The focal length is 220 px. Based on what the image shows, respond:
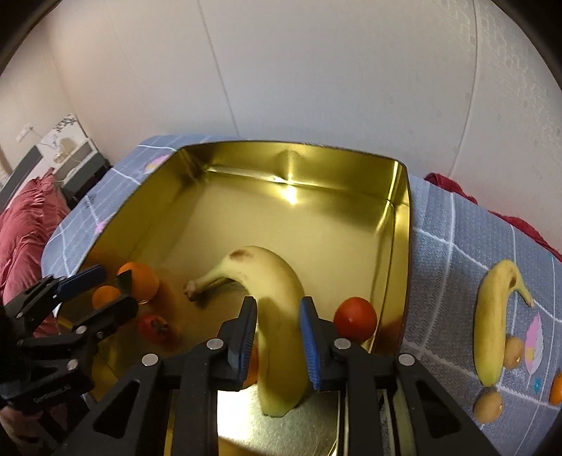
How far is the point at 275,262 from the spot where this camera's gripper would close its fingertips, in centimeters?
2.9

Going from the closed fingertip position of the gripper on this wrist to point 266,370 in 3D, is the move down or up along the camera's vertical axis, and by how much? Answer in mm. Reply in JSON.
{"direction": "down", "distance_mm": 34}

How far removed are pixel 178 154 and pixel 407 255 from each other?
10.94 inches

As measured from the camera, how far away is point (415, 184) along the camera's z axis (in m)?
0.207

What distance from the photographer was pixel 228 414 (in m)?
0.114

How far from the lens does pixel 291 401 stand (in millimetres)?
98

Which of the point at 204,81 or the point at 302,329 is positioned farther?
the point at 204,81

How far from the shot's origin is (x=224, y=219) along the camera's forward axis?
22.0 cm

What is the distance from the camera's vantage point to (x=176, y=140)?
0.404 metres

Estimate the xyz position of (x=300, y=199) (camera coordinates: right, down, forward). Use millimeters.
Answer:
(25, -47, 219)

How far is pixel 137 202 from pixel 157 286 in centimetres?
11.2

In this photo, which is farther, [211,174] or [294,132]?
[294,132]

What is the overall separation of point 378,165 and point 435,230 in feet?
0.279

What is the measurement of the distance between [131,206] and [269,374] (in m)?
0.228

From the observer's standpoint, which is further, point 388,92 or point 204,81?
point 204,81

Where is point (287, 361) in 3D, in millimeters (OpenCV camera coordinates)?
(6, 64, 106)

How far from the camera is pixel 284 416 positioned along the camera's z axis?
0.356ft

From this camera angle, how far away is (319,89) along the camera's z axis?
235 millimetres

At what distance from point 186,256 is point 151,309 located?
6.4 cm

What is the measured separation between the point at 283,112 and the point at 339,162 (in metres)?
0.182

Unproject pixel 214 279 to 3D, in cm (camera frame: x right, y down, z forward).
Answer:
(-4.9, 2.7, 16.3)

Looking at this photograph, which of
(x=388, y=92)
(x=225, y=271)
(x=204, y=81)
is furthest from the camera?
(x=204, y=81)

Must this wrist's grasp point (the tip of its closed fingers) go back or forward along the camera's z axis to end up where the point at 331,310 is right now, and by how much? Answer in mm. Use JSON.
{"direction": "forward", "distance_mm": 19}

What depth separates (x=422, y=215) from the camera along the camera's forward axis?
181mm

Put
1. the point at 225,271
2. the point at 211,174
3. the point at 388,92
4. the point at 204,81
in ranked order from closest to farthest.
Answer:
the point at 225,271 → the point at 388,92 → the point at 211,174 → the point at 204,81

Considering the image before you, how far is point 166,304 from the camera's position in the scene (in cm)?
17.3

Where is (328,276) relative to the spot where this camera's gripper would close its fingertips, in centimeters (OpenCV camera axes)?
(3.9, -1.1, 3.5)
